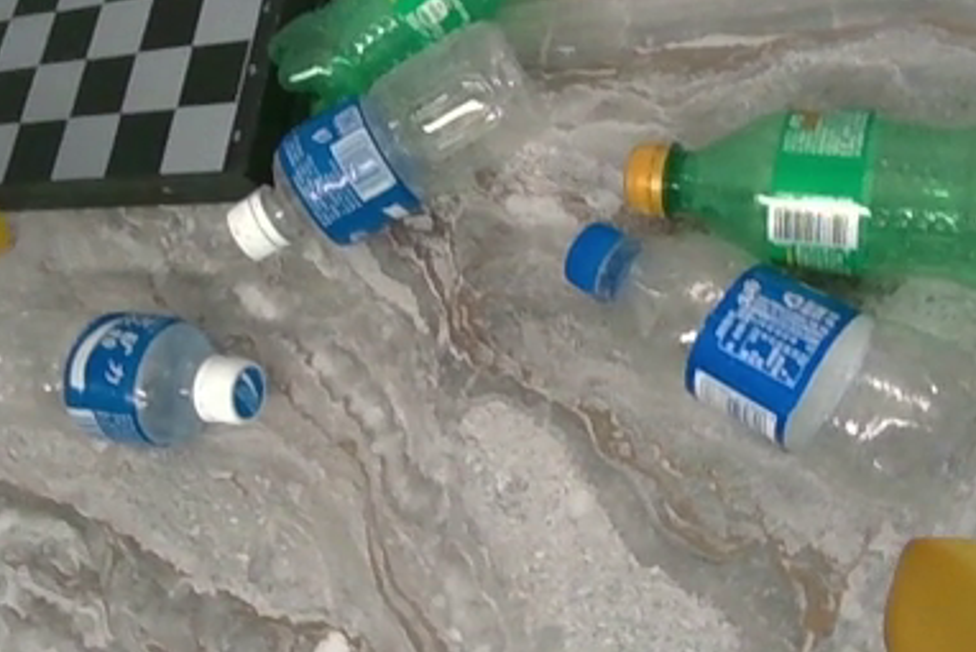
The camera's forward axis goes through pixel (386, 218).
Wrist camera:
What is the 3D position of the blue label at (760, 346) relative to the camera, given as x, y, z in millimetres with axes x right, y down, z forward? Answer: (132, 45, 351)
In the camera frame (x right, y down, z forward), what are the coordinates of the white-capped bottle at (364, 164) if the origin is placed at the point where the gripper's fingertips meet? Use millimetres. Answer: (-11, -60, 364)
